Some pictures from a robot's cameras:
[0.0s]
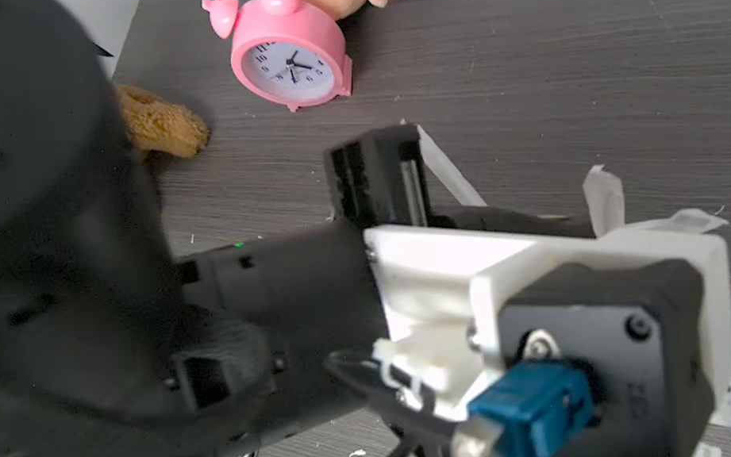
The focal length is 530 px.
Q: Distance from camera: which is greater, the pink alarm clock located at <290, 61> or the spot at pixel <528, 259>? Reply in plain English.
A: When the pink alarm clock located at <290, 61> and the spot at pixel <528, 259> are compared by camera distance, the farther is the pink alarm clock located at <290, 61>.
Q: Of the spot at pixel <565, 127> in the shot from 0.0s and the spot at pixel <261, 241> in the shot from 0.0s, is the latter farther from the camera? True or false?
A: false
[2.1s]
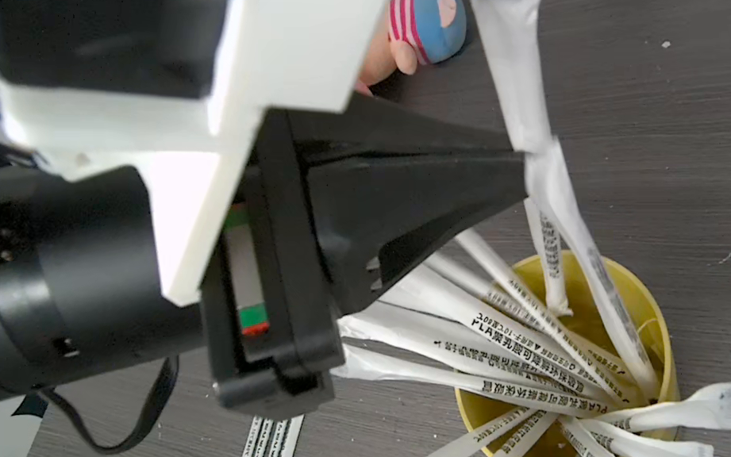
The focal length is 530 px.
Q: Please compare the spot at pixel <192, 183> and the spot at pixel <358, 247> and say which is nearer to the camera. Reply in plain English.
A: Between the spot at pixel <192, 183> and the spot at pixel <358, 247>, the one that comes first in depth is the spot at pixel <192, 183>.
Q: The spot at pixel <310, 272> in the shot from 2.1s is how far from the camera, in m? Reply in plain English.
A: From where the picture was taken, the spot at pixel <310, 272> in the shot from 2.1s is about 0.132 m away.
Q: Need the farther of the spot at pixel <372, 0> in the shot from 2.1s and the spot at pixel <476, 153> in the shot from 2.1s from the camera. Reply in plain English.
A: Checking the spot at pixel <372, 0> in the shot from 2.1s against the spot at pixel <476, 153> in the shot from 2.1s, the farther from the camera turns out to be the spot at pixel <476, 153> in the shot from 2.1s.
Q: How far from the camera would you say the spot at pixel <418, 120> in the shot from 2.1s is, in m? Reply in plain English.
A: The estimated depth of the spot at pixel <418, 120> in the shot from 2.1s from the camera is 0.153 m.
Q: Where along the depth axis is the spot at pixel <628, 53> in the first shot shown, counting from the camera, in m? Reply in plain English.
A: The depth of the spot at pixel <628, 53> in the first shot shown is 0.422 m.
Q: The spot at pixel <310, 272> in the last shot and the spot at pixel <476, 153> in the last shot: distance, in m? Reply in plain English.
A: The direct distance between the spot at pixel <310, 272> in the last shot and the spot at pixel <476, 153> in the last shot works out to 0.058 m.
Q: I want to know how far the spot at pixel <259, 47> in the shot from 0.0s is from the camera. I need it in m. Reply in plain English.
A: The distance from the camera to the spot at pixel <259, 47> in the shot from 0.0s is 0.530 m.
